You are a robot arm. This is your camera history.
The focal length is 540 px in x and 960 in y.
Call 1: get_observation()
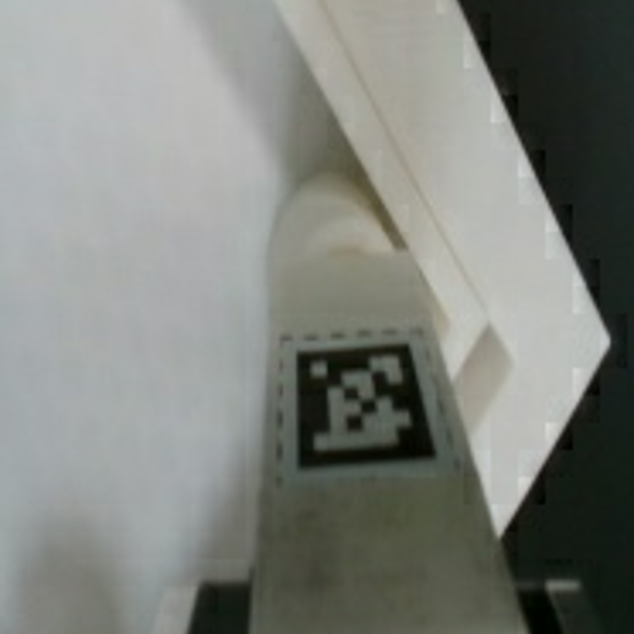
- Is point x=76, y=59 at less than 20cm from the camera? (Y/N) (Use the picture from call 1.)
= Y
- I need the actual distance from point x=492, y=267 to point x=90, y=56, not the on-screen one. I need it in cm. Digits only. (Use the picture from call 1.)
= 10.0
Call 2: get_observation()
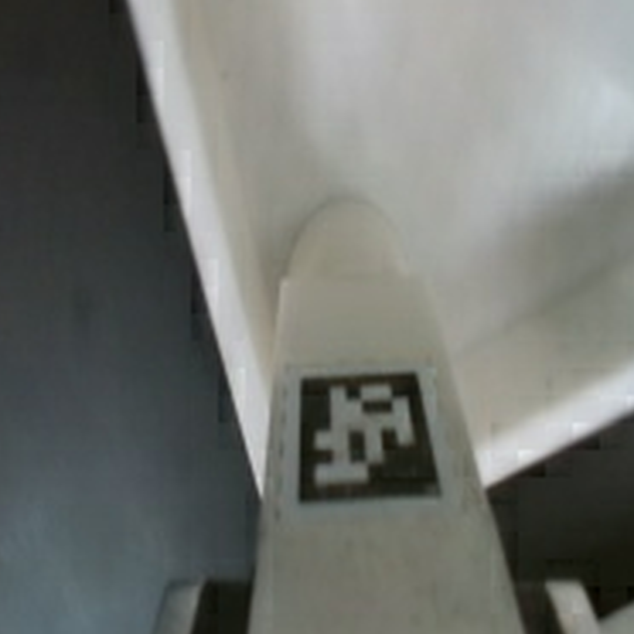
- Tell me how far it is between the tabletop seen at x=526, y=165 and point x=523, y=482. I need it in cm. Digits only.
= 5.7
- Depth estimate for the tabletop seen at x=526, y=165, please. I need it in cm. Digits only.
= 13.8
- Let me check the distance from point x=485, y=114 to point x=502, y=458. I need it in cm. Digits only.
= 4.8
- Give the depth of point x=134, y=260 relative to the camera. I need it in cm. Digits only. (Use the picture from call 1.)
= 14.1
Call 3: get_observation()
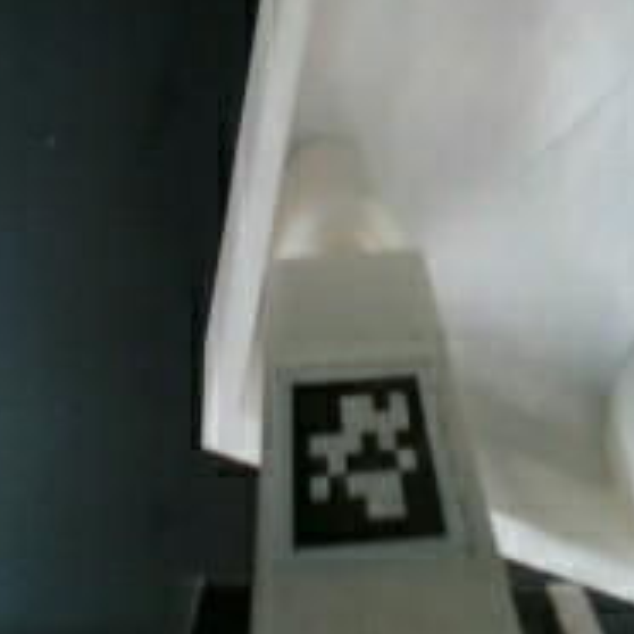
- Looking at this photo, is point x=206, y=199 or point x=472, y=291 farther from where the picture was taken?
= point x=472, y=291
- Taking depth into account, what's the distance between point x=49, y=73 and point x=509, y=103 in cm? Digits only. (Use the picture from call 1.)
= 11.9
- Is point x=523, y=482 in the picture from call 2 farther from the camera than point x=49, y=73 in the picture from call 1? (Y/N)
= Y
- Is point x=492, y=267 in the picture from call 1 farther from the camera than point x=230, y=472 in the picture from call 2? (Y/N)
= N
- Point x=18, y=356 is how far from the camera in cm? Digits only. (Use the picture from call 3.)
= 13.9
